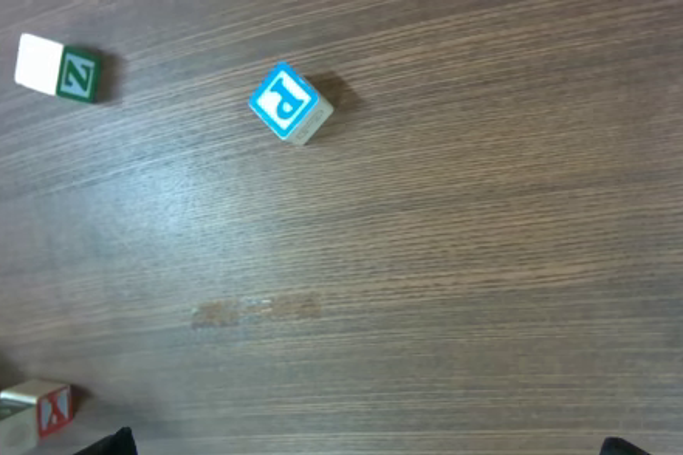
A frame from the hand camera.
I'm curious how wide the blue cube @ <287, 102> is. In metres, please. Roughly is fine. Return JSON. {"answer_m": 0.04}
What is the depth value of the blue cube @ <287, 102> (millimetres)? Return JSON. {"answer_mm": 265}
